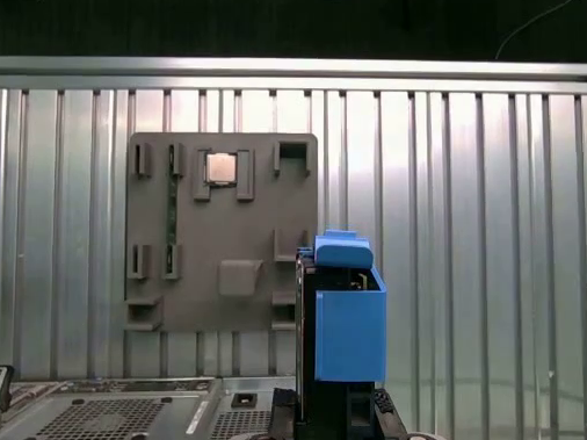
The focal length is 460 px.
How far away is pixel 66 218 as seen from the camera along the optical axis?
0.51 metres

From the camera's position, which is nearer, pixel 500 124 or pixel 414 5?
pixel 500 124

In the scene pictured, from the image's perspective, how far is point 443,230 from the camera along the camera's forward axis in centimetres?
51.4

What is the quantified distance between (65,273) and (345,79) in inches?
14.87

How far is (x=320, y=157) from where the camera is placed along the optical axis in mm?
516

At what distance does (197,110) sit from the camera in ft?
1.69

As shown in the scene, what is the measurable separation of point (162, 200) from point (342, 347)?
0.41 metres

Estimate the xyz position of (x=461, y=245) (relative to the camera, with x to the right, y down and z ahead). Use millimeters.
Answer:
(190, 29, 514)

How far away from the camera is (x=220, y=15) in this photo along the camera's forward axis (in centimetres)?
132.1

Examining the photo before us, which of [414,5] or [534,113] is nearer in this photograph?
[534,113]

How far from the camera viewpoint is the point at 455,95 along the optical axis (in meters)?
0.52

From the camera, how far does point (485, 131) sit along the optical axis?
1.704 feet

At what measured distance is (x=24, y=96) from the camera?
51.5 cm

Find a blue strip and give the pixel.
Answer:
(347, 318)

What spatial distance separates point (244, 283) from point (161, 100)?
0.26 m

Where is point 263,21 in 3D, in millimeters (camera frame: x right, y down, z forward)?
(-86, -576, 1322)

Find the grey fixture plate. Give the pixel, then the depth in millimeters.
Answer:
[223, 232], 502 millimeters

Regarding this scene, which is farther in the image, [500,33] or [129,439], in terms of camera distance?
[500,33]

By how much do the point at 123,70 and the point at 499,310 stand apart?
0.50 m
